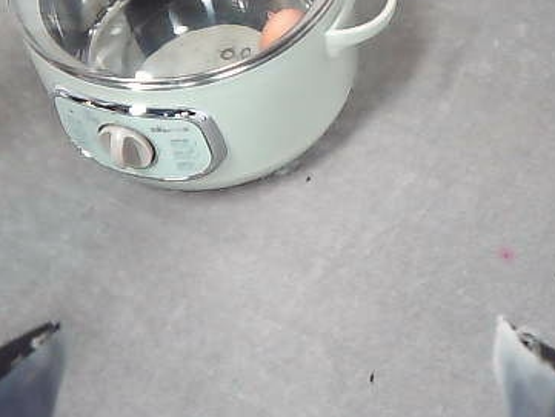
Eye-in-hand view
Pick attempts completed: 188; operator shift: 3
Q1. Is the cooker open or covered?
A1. Open, with no lid on

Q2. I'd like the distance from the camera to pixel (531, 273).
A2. approx. 476 millimetres

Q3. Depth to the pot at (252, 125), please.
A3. approx. 464 millimetres

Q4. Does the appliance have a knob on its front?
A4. Yes, it does

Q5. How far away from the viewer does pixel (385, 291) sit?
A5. approx. 482 millimetres

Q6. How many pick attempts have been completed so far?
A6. So far, 188 pick attempts have been completed.

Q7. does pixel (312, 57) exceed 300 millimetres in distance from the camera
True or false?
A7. true

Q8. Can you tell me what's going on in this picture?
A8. A pale green electric cooker with an orange-brown, egg-like object inside sits on a grey surface, with two gripper tips showing at the bottom corners.

